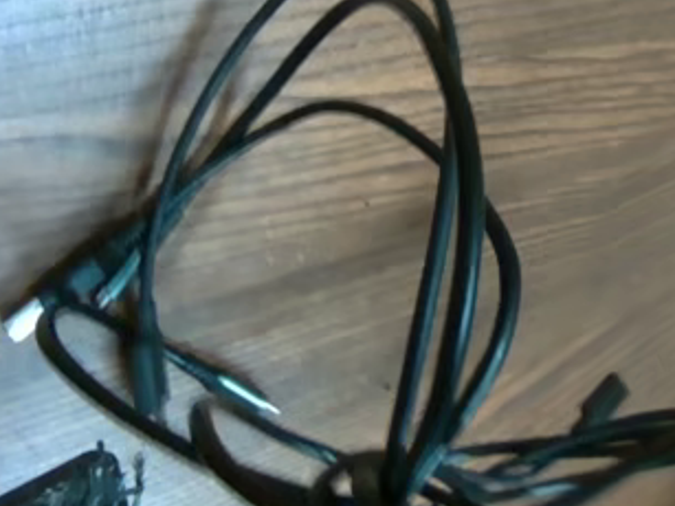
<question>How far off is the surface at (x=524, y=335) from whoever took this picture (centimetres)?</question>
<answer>The surface at (x=524, y=335) sits about 37.1cm away.</answer>
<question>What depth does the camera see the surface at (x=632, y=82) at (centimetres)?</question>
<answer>Around 37.0cm.</answer>
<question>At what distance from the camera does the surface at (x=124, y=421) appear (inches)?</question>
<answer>10.7in, roughly.</answer>
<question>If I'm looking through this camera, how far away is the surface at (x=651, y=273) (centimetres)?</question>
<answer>About 42.1cm from the camera.</answer>
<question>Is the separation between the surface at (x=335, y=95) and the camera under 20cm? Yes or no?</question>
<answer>no</answer>
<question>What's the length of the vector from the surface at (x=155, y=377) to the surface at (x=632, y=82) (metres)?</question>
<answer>roughly 0.281m</answer>
